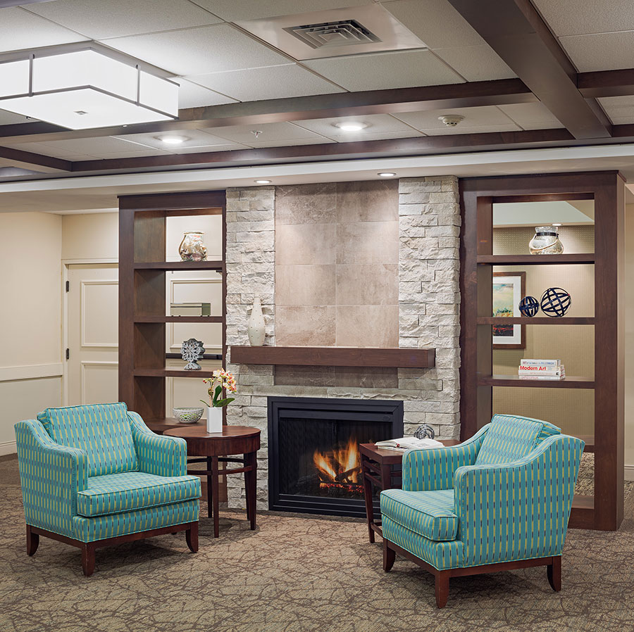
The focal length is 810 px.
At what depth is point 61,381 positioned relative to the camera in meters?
9.07

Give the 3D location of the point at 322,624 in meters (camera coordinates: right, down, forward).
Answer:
(0.02, 1.41, 3.70)

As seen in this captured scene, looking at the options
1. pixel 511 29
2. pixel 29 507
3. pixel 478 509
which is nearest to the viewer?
pixel 511 29

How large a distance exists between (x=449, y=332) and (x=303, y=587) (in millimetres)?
2155

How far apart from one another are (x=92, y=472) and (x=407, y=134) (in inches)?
112

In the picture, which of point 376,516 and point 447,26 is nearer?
point 447,26

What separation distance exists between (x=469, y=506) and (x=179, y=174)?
3.31m

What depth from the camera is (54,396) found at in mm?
8977

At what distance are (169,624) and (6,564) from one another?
56.1 inches

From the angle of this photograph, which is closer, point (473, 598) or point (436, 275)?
point (473, 598)

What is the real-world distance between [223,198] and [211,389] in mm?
1648

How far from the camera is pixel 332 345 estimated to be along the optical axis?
234 inches

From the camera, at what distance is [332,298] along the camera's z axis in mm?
5938

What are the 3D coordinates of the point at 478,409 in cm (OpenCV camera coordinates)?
(116, 67, 580)

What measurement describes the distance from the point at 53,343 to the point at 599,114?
659 cm

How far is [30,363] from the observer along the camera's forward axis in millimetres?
8703

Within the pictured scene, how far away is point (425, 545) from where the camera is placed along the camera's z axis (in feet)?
13.0

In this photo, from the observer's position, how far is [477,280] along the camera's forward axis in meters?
5.73

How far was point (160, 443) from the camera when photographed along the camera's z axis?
5020mm

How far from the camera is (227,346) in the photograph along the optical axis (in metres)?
6.23

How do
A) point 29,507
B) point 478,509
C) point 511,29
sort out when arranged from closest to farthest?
point 511,29 → point 478,509 → point 29,507

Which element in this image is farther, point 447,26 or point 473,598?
point 473,598

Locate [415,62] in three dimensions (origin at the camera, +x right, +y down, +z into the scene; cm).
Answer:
(43, -111, 356)
